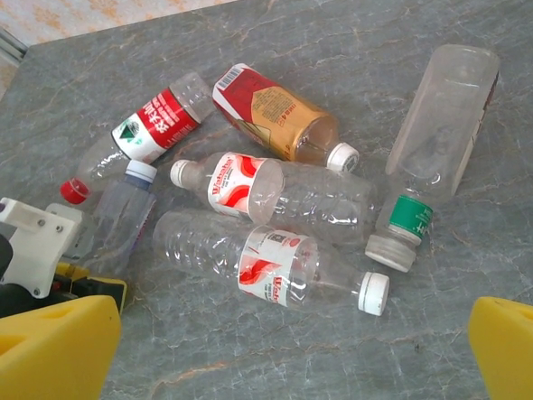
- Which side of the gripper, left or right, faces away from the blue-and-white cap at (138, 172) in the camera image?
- right
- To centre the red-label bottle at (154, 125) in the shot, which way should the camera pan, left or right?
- left
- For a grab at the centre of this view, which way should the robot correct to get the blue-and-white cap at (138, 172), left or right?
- left
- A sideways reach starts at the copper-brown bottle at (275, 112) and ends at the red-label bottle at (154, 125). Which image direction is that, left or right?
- left
